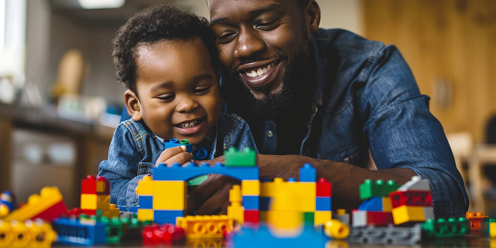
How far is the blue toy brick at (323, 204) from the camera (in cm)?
63.7
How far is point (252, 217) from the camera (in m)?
0.625
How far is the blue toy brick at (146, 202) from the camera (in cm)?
70.3
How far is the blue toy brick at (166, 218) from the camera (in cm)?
67.0
